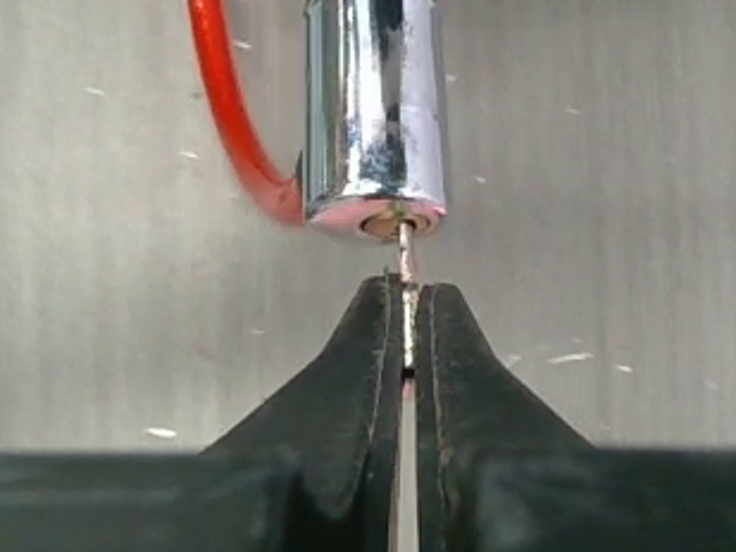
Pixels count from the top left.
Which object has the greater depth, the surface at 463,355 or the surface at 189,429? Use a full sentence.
Given the surface at 463,355 and the surface at 189,429, the farther one from the lens is the surface at 189,429.
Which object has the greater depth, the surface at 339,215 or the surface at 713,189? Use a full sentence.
Given the surface at 339,215 and the surface at 713,189, the farther one from the lens is the surface at 713,189.
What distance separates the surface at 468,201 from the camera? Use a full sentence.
The picture puts the surface at 468,201 at a depth of 39.3 cm.
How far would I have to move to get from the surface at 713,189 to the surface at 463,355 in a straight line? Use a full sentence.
The segment joining the surface at 713,189 and the surface at 463,355 has a length of 33.2 cm.
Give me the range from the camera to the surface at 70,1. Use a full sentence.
From the lens, the surface at 70,1 is about 37.2 cm away.
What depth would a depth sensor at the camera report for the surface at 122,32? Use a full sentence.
In camera coordinates, the surface at 122,32 has a depth of 37.5 cm.
